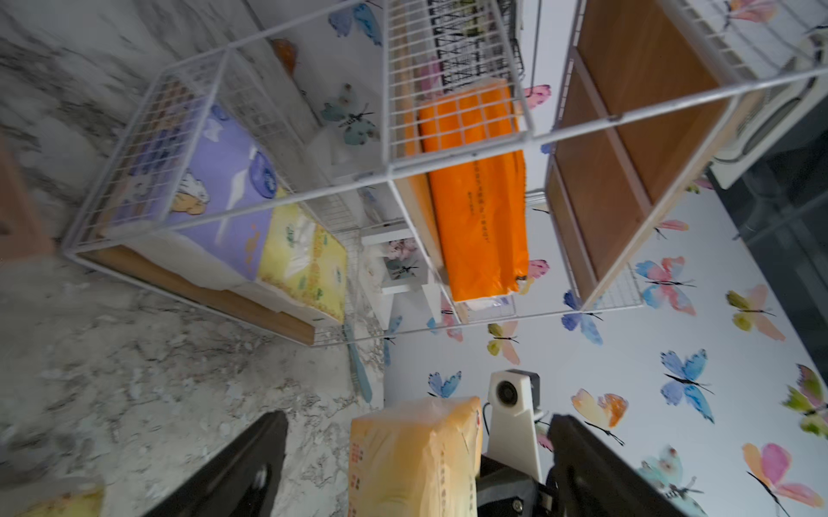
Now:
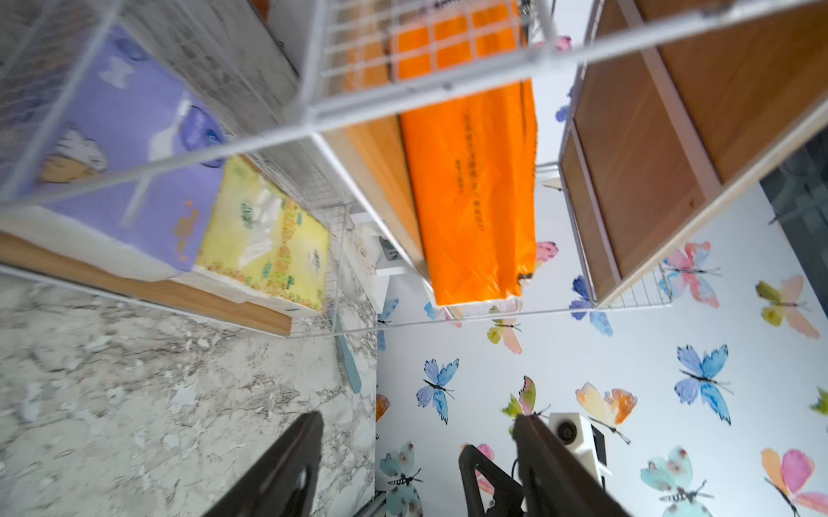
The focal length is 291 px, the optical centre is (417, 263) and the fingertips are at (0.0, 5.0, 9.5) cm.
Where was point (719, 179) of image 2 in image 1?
[651, 202]
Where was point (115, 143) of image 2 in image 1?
[212, 182]
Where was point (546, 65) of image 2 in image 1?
[529, 143]
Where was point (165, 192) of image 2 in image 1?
[240, 218]
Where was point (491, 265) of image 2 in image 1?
[495, 268]
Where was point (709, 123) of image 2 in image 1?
[643, 165]
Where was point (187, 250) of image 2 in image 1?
[252, 264]
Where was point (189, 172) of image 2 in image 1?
[255, 203]
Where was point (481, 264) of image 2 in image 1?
[487, 267]
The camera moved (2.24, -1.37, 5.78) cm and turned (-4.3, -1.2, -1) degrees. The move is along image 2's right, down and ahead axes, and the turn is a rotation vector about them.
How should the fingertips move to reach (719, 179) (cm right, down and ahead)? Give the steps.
Same point in image 1: (651, 202)
Lens distortion: small
Without the rotation = (651, 202) rotated by (4.3, 1.2, 1) degrees = (667, 182)
Disparity in x = 667 - 719 = -52 px
Pixels from centre = 667 - 417 = 250 px
Depth = (focal length · move right - pixels from centre · move ahead) / disparity = (291 · 2.24 - 250 · 5.78) / (-52) = (651.84 - 1445) / (-52) = -793.16 / (-52) = 15.3 cm
Right of the camera ≈ 15.9 cm
Down from the camera ≈ -4.2 cm
From the fingertips = (right, down, depth) - fingertips = (15.9, -4.2, 15.3) - (0.0, 5.0, 9.5) = (15.9, -9.2, 5.8) cm
Between the fingers? no
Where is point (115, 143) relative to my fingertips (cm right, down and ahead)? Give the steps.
Same point in image 1: (212, 182)
Lens distortion: small
Without the rotation = (212, 182) rotated by (4.3, 1.2, 1) degrees = (218, 156)
Disparity in x = 218 - 115 = 103 px
Pixels from centre = 218 - 417 = -199 px
Depth = (focal length · move right - pixels from centre · move ahead) / disparity = (291 · 2.24 - (-199) · 5.78) / 103 = (651.84 - (-1150.22)) / 103 = 1802.06 / 103 = 17.5 cm
Right of the camera ≈ -18.2 cm
Down from the camera ≈ -6.8 cm
From the fingertips = (right, down, depth) - fingertips = (-18.2, -6.8, 17.5) - (0.0, 5.0, 9.5) = (-18.2, -11.8, 8.0) cm
Between the fingers? no
